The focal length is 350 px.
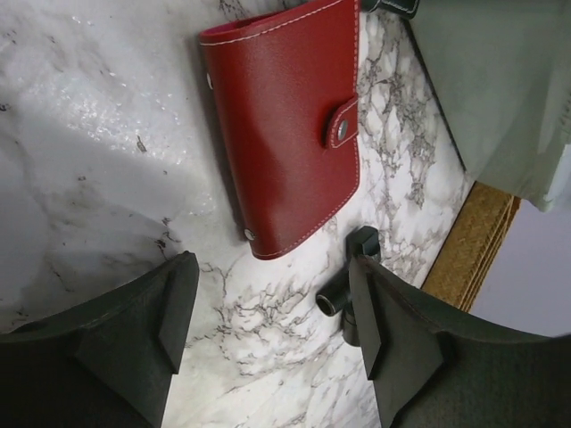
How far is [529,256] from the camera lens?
0.86 metres

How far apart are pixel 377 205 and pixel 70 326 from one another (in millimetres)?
265

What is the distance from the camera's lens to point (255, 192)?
0.491 ft

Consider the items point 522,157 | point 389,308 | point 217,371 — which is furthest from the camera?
point 522,157

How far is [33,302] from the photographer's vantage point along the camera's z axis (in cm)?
11.4

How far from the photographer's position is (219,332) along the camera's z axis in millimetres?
198

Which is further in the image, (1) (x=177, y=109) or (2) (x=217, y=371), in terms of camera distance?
(2) (x=217, y=371)

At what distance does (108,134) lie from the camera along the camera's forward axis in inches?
4.43

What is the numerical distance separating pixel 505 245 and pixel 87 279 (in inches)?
39.35

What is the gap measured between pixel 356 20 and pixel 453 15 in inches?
3.24

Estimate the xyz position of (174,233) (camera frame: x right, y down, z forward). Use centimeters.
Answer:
(-4.8, 0.6, 14.8)

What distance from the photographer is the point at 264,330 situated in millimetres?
234

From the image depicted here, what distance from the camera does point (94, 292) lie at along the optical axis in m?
0.13

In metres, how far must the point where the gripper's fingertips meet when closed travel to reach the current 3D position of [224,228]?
0.04

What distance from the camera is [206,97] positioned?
0.14 m

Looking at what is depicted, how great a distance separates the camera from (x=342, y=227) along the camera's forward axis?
10.56 inches

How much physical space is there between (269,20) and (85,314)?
0.10 m

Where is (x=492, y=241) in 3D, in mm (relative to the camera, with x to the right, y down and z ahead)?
(335, 38, 572)

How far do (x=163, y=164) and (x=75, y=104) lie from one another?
0.04 metres

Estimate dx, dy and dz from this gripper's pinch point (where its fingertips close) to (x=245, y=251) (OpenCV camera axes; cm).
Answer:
(-1.6, -0.1, 4.0)

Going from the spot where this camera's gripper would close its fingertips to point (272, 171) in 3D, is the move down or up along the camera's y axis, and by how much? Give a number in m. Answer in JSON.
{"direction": "up", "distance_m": 0.038}

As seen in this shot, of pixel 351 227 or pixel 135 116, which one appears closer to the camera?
pixel 135 116

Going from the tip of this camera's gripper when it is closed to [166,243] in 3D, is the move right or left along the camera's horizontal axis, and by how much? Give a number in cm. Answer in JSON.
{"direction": "left", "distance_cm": 4.4}

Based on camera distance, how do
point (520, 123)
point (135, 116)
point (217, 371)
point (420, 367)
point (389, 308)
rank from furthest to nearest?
1. point (520, 123)
2. point (217, 371)
3. point (135, 116)
4. point (389, 308)
5. point (420, 367)

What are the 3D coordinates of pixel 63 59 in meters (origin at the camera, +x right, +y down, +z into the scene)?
(-0.063, -0.044, 0.096)

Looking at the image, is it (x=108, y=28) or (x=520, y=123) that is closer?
(x=108, y=28)
